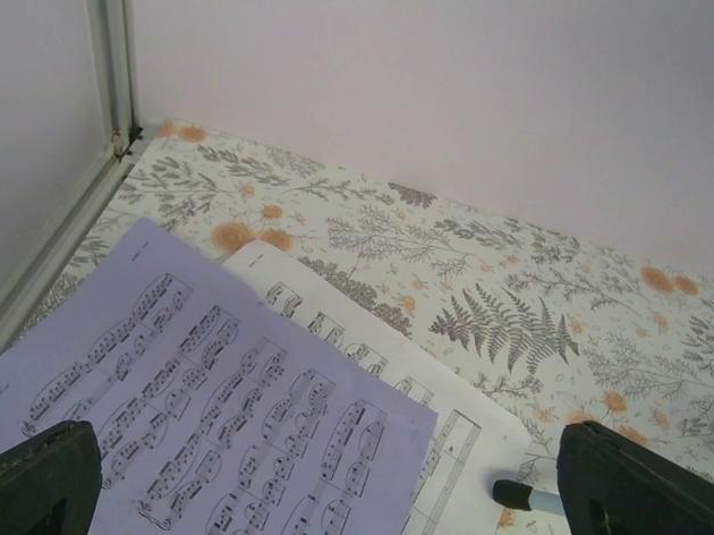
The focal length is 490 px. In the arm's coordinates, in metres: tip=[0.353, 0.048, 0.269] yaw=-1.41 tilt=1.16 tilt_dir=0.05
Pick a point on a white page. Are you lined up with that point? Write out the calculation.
White page: pixel (479, 442)
Where the gripper would land, going straight down: below the image
Gap right in the image ≈ 0.187 m
Gap up in the image ≈ 0.117 m
Image right, in the arm's axes = (cos(yaw), sin(yaw)) = (cos(-1.41), sin(-1.41)) = (0.160, -0.987)
Image up, in the arm's axes = (-sin(yaw), cos(yaw)) = (0.987, 0.160)
Move = gap right × image right + gap up × image up = 0.187 × (0.160, -0.987) + 0.117 × (0.987, 0.160) = (0.145, -0.166) m
Target = tip + move = (0.353, 0.048) + (0.145, -0.166) = (0.498, -0.118) m
Length of the move = √(0.145² + (-0.166)²) = 0.220 m
Lined up (within 0.02 m)? 0.220 ≥ 0.02, so no
